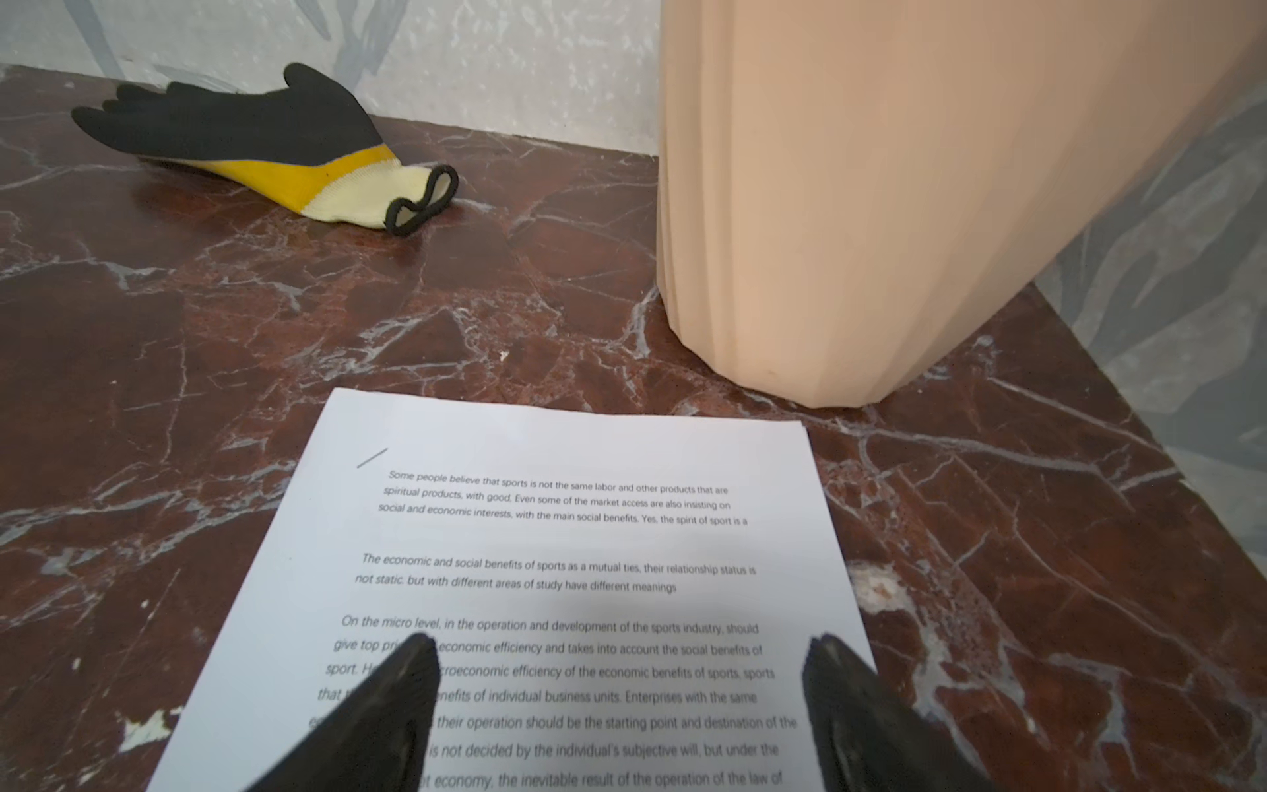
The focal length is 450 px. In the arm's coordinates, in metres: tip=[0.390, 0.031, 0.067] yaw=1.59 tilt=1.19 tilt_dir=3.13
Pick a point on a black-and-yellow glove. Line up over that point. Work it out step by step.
Black-and-yellow glove: pixel (292, 141)
Where the gripper would land: (606, 708)
Gap right in the image ≈ -0.208 m
Gap up in the image ≈ 0.271 m
Image right, in the arm's axes = (cos(yaw), sin(yaw)) = (cos(1.59), sin(1.59)) = (-0.019, 1.000)
Image up, in the arm's axes = (-sin(yaw), cos(yaw)) = (-1.000, -0.019)
Move = gap right × image right + gap up × image up = -0.208 × (-0.019, 1.000) + 0.271 × (-1.000, -0.019) = (-0.267, -0.213) m
Target = tip + move = (0.390, 0.031) + (-0.267, -0.213) = (0.123, -0.182) m
Distance to move = √((-0.267)² + (-0.213)²) = 0.342 m
Already lined up (within 0.02 m)? 0.342 ≥ 0.02, so no
